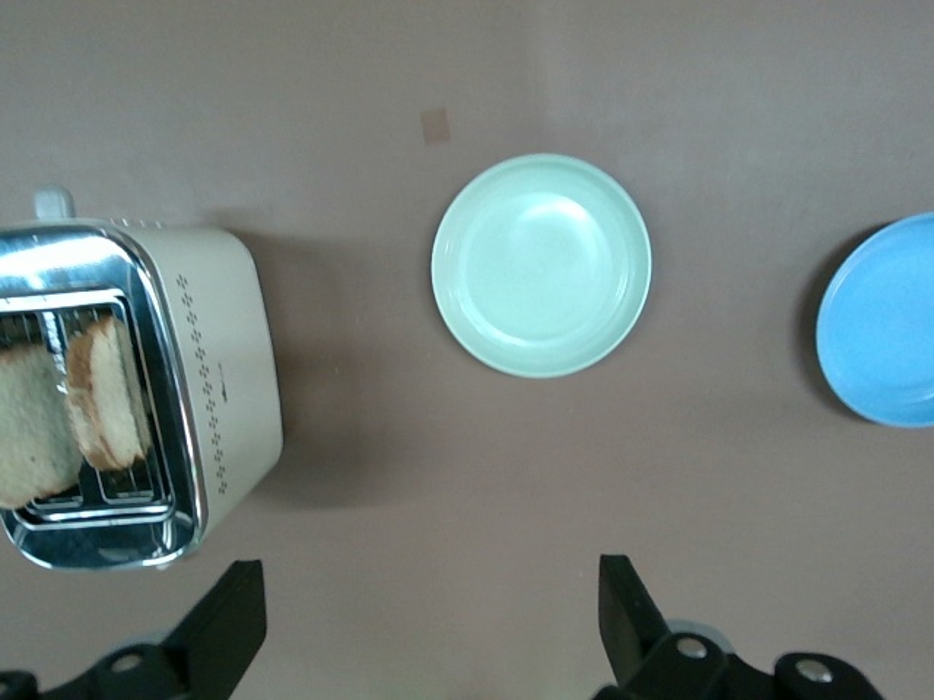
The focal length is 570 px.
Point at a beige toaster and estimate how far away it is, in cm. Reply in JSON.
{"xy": [219, 366], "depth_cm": 43.7}
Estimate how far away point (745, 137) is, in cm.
50.9
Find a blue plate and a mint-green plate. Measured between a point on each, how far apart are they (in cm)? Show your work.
Blue plate: pixel (882, 323), depth ~ 53.0 cm
Mint-green plate: pixel (540, 266), depth ~ 53.0 cm
Offset in the image plane ~ 32.8 cm
Depth offset = 53.0 - 53.0 = 0.0 cm
Straight-line distance = sqrt(offset in the image plane**2 + depth offset**2) = sqrt(32.8**2 + 0.0**2) = 32.8 cm
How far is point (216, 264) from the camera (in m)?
0.459
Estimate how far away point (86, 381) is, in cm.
34.2
